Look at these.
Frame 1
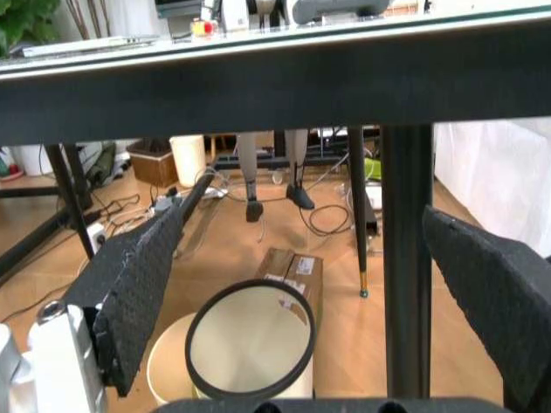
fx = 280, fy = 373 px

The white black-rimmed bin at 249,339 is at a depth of 62.2cm.
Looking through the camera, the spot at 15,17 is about 211.8cm away.
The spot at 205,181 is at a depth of 175.9cm.
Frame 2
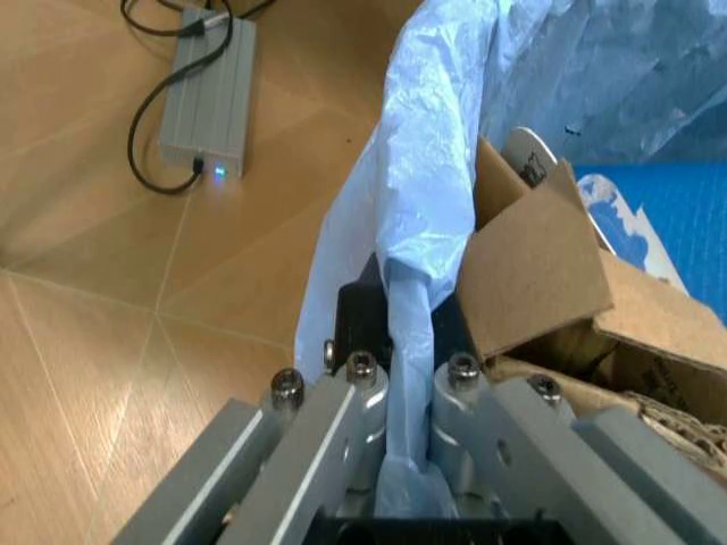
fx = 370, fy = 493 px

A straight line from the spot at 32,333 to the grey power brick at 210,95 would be 38.3cm long.
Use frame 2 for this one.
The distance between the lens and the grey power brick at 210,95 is 65.1cm.
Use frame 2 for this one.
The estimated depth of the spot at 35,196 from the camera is 55.8cm.
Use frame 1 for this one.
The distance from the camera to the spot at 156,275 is 8.9cm.
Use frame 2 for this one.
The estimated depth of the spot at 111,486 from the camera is 48.0cm.
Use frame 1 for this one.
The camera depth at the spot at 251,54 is 18.3cm.
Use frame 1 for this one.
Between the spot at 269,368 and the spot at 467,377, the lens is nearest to the spot at 269,368.
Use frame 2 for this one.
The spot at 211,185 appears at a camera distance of 64.2cm.
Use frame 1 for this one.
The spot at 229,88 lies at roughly 19.5cm from the camera.
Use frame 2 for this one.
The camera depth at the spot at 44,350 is 50.4cm.
